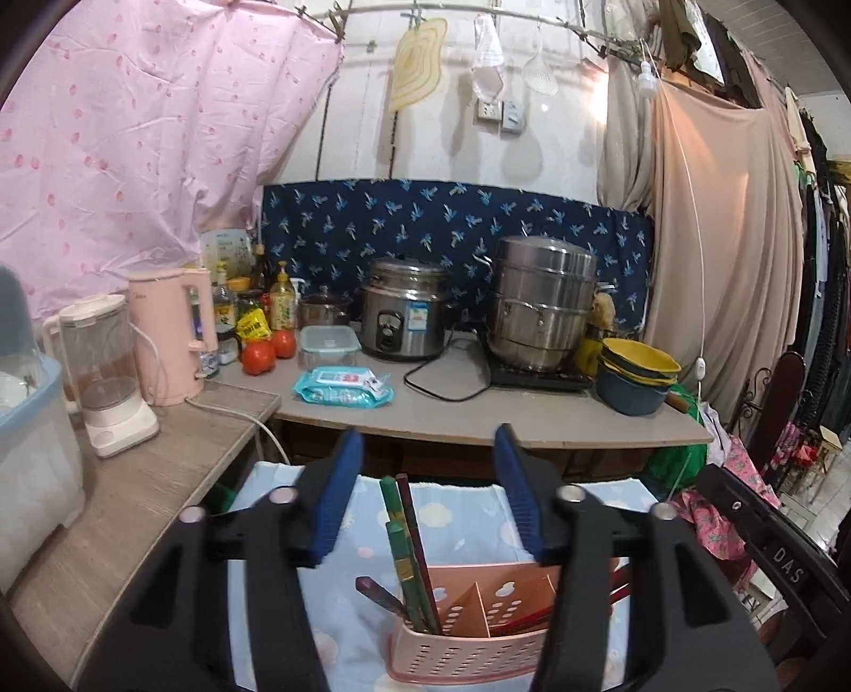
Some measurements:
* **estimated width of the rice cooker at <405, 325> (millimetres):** 221
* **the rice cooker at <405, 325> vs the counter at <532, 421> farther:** rice cooker
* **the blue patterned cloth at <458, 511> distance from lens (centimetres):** 42.6
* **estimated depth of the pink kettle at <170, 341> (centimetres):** 45.8
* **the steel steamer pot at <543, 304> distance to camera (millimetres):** 736
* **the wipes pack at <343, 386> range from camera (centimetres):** 63.8
